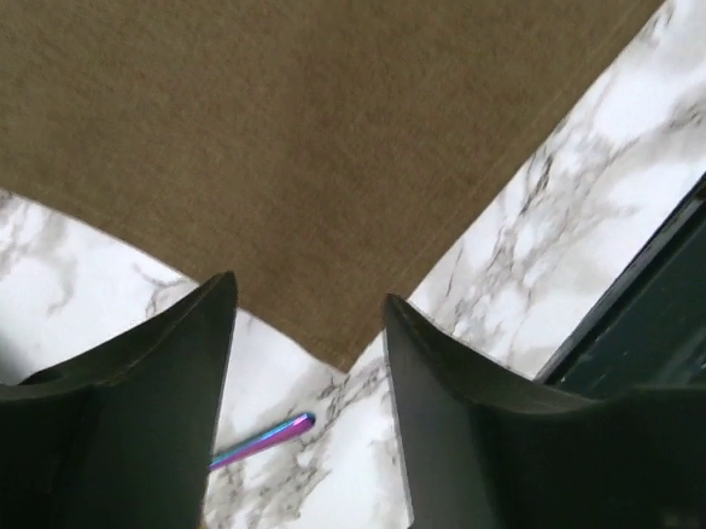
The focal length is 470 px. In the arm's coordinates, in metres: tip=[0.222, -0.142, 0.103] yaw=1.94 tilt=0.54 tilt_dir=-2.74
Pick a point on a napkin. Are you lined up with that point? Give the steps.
Napkin: pixel (296, 131)
Spot straight below the gripper: (313, 224)
Gap right in the image ~ -0.007 m
Gap up in the image ~ 0.045 m
Image right, in the arm's axes = (cos(yaw), sin(yaw)) = (cos(1.94), sin(1.94)) = (-0.361, 0.933)
Image up, in the arm's axes = (-sin(yaw), cos(yaw)) = (-0.933, -0.361)
Move = gap right * image right + gap up * image up = -0.007 * (-0.361, 0.933) + 0.045 * (-0.933, -0.361) = (-0.039, -0.023) m
New position = tip + move = (0.222, -0.142) + (-0.039, -0.023) = (0.183, -0.165) m
Length of the move = sqrt((-0.039)**2 + (-0.023)**2) = 0.045 m
Lined up (within 0.02 m)? 0.045 >= 0.02, so no
